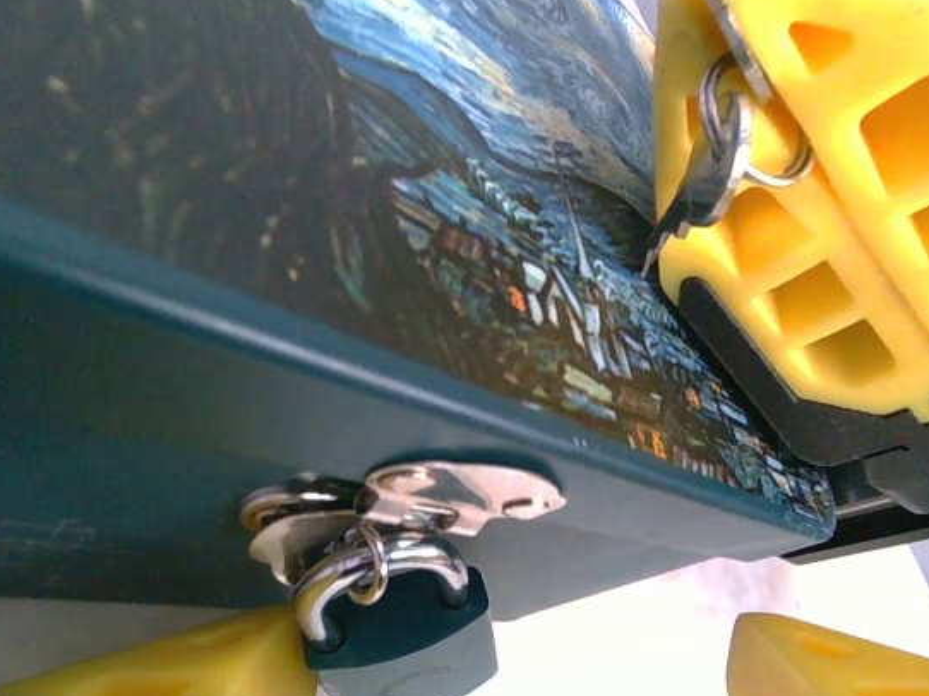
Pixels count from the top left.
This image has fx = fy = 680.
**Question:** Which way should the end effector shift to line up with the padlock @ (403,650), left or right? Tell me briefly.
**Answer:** The padlock @ (403,650) lies to the gripper's left.

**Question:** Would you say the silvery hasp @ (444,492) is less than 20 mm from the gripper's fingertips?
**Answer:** no

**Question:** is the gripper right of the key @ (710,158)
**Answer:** no

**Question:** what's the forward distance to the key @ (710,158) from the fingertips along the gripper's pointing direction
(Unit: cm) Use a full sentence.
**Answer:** The forward distance from the fingertips along the gripper's axis to the key @ (710,158) is 1.2 cm.

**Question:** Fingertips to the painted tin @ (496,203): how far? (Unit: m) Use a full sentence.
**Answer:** The Euclidean distance from the gripper fingertips to the painted tin @ (496,203) is 0.059 m.

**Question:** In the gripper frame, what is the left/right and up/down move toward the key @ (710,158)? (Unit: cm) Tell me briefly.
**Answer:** It's 2.1 cm right and 6.3 cm up.

